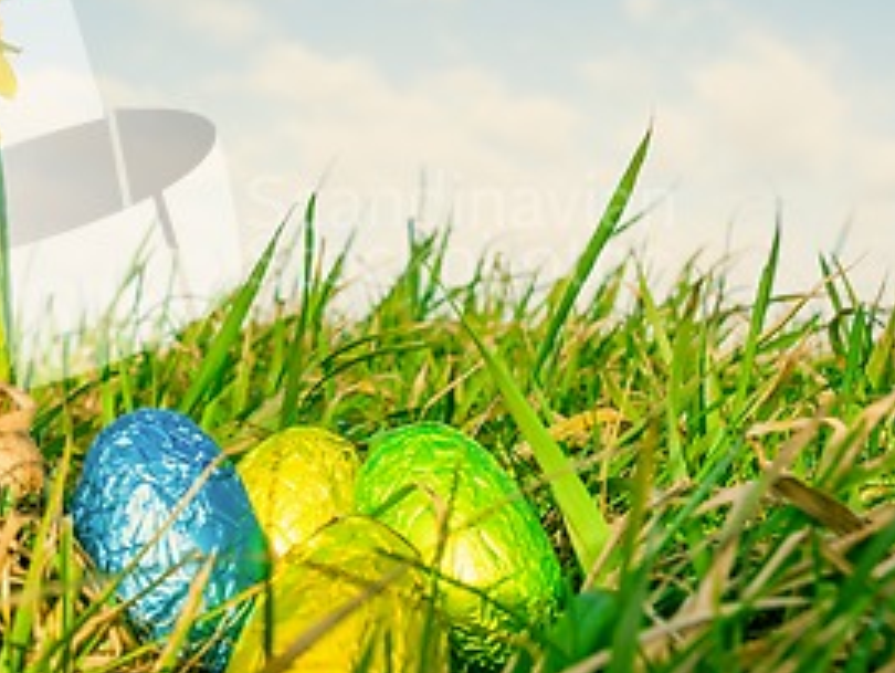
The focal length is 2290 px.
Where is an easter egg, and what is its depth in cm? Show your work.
Pixel: (170, 528)
Endpoints: (120, 419), (223, 664)
Size in pixels = √((223 − 120)² + (664 − 419)²) = 266 px
True size ≈ 4.3 cm
Depth = focal length × true size / size in pixels = 2290 × 4.3 / 266 = 37.0 cm
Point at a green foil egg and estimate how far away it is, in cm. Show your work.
Pixel: (465, 538)
Endpoints: (396, 429), (528, 634)
Size in pixels = √((528 − 396)² + (634 − 429)²) = 244 px
True size ≈ 4.0 cm
Depth = focal length × true size / size in pixels = 2290 × 4.0 / 244 = 37.5 cm
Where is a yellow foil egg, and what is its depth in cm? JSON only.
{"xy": [339, 641], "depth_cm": 33.7}
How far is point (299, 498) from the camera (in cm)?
39.3
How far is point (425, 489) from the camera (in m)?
0.387
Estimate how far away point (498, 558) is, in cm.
37.3
